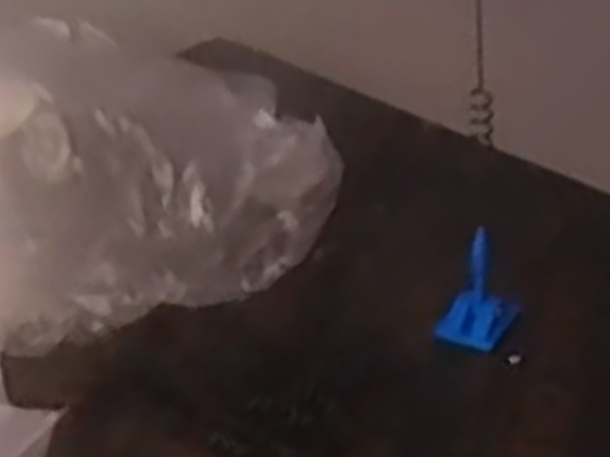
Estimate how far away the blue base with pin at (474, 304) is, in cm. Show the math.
Opposite edges: (483, 227), (437, 338)
Actual size: about 6.4 cm
Size in the image = sqrt((483 - 437)^2 + (338 - 227)^2) = 120 px
Focal length: about 1230 px
Depth = focal length * actual size / size in the image = 1230 * 6.4 / 120 = 65.6 cm
